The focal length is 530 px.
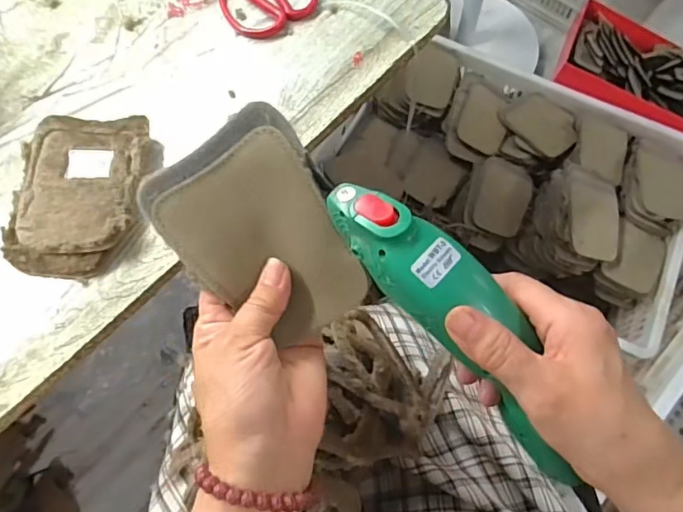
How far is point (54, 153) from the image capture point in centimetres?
47.0

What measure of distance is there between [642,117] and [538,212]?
0.276m

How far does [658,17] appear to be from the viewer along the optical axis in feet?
4.353

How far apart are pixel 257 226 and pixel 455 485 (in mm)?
256

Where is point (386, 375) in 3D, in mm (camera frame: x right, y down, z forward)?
(35, 89, 400)

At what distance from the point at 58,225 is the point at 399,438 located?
1.030 ft

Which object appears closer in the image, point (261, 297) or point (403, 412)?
point (261, 297)

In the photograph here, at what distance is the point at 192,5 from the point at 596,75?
718 millimetres

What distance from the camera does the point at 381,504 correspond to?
0.444m

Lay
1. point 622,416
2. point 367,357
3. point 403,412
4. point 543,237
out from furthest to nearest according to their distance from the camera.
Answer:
1. point 543,237
2. point 367,357
3. point 403,412
4. point 622,416

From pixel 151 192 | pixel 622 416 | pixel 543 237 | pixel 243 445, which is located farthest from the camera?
pixel 543 237

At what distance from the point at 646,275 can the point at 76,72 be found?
811mm

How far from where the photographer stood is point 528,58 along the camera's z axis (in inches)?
46.66

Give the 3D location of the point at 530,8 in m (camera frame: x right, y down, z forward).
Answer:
(0.466, -0.609, 1.253)

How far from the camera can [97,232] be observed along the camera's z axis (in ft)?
1.424

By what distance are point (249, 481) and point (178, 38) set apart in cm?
45.0

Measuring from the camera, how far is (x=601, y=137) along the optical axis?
2.903 feet

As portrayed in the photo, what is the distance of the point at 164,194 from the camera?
0.300 metres

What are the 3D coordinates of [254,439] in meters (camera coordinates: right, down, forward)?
(-0.042, 0.091, 0.272)

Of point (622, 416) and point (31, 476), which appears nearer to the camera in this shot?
point (622, 416)

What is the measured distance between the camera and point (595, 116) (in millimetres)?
940

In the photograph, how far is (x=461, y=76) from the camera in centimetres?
100.1

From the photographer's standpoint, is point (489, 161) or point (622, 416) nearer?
point (622, 416)
